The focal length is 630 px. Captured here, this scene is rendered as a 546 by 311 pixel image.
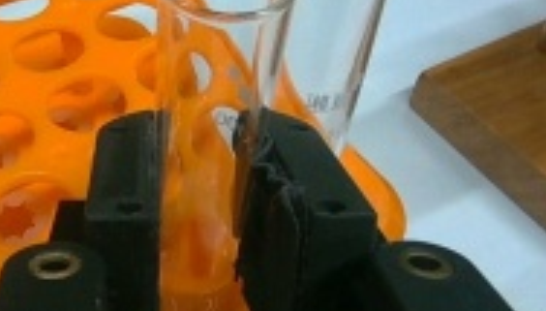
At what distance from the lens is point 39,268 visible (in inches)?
2.72

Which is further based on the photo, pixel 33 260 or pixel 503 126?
pixel 503 126

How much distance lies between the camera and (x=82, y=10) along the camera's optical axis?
6.25 inches

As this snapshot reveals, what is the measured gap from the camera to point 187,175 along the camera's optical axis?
78 mm

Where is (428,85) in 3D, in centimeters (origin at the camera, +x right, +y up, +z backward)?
(4.6, 2.2, -20.9)

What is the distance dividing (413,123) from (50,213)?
130mm

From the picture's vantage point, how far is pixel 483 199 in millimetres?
197

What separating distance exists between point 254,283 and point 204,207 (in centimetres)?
1.6

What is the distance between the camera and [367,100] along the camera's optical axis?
219mm

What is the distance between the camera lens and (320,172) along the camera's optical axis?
0.09m

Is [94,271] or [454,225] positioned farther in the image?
[454,225]

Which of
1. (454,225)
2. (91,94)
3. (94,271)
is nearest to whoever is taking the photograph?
(94,271)

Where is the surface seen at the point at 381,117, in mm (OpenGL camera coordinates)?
(33, 12, -214)

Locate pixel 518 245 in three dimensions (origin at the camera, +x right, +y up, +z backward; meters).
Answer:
(0.065, -0.024, -0.188)

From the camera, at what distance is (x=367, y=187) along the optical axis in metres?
0.12

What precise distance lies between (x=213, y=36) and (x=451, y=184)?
0.15 metres

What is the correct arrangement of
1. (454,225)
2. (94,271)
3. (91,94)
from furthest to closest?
(454,225) → (91,94) → (94,271)

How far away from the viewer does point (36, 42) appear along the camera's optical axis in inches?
5.95

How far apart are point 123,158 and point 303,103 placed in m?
0.03

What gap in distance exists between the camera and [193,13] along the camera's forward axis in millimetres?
63

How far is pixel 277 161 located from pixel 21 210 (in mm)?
60

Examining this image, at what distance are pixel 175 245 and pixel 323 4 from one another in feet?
0.12
